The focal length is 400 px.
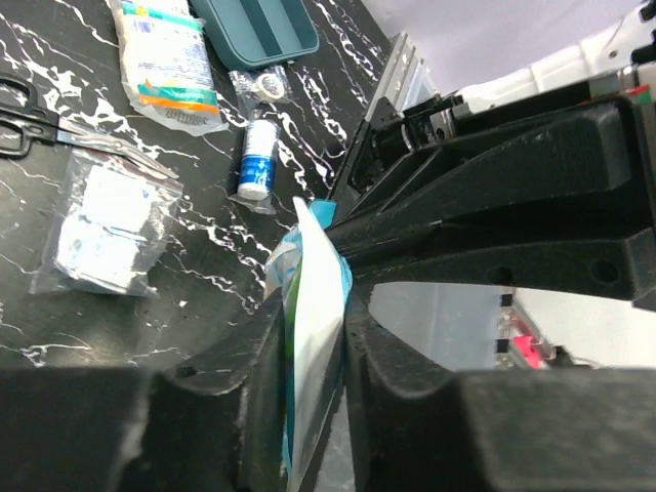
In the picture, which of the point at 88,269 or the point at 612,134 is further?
the point at 88,269

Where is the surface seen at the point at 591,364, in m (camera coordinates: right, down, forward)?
(0.658, 0.280, 0.963)

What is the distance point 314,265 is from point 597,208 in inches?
3.71

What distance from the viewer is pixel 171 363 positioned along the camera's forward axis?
0.34m

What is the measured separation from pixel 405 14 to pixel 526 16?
20.1cm

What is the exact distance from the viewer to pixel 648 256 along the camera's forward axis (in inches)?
4.67

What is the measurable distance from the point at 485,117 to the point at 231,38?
0.36m

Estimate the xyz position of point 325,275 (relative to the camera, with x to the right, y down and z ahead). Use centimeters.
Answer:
(0.2, 0.8, 12.8)

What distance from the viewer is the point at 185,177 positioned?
37.8cm

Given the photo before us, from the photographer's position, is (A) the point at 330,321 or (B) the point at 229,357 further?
(A) the point at 330,321

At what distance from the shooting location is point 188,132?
38.3cm

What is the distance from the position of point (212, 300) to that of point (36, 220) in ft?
0.50

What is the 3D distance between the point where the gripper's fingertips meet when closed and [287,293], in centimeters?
2.1

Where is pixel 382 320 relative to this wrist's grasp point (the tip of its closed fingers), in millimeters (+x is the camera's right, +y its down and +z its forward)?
(87, 79, 401)

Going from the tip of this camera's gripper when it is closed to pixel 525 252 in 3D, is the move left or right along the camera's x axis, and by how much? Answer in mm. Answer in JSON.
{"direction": "right", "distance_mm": 73}

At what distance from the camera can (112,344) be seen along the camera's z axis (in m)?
0.31

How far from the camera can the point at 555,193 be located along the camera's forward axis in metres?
0.12

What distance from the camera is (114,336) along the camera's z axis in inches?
12.12

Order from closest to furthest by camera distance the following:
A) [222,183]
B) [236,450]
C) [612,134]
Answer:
1. [236,450]
2. [612,134]
3. [222,183]

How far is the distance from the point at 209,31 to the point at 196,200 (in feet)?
0.60

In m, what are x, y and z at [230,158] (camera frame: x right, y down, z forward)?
(-0.094, -0.094, 0.417)

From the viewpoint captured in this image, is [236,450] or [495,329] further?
[495,329]

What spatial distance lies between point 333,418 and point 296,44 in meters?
0.46

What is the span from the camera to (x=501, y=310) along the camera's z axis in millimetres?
845

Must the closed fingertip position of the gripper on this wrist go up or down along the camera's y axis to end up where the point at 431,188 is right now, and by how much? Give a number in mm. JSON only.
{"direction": "up", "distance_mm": 41}

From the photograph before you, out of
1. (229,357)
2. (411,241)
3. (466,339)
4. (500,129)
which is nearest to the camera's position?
(229,357)

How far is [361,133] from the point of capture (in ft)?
1.91
